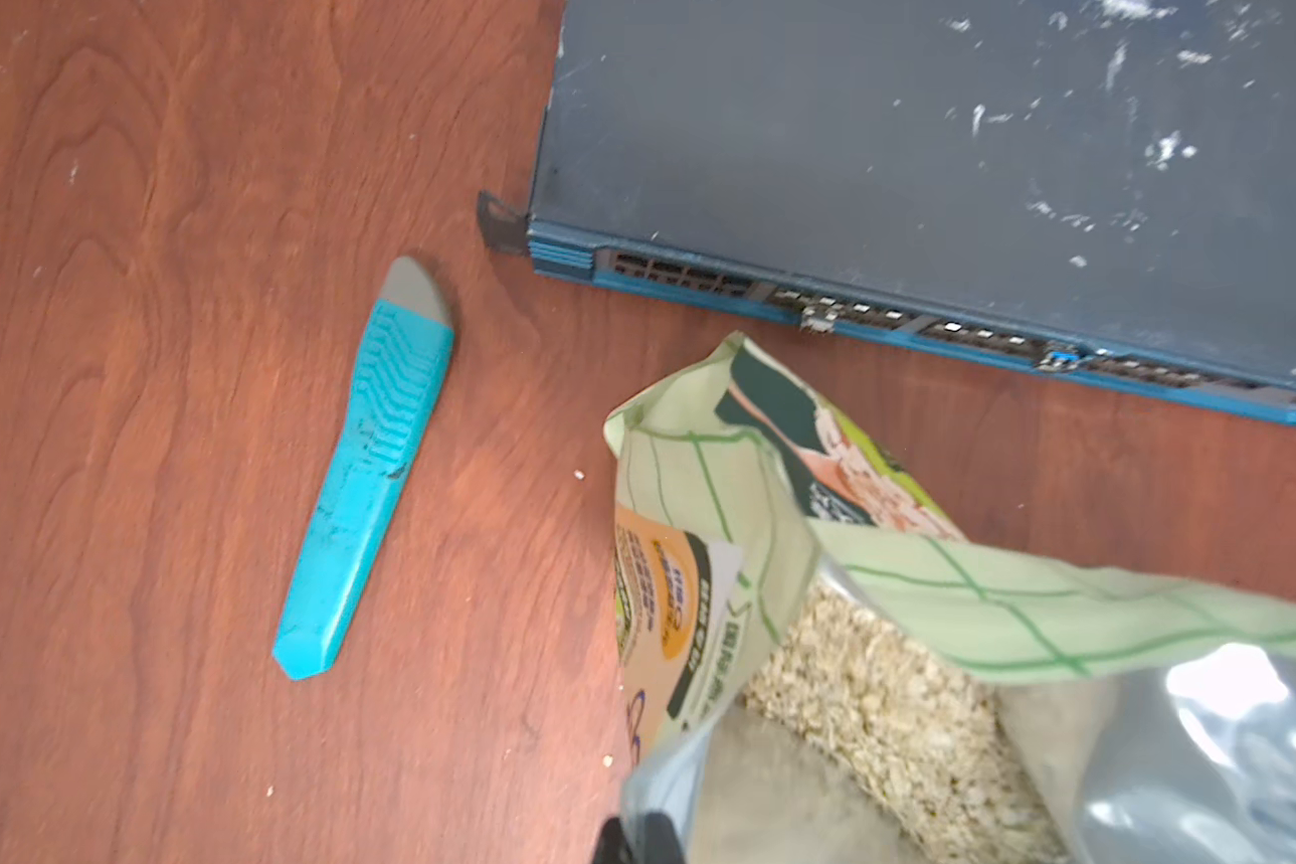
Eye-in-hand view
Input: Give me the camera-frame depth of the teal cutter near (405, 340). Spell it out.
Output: twenty-seven centimetres
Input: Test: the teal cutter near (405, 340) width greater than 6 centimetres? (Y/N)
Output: N
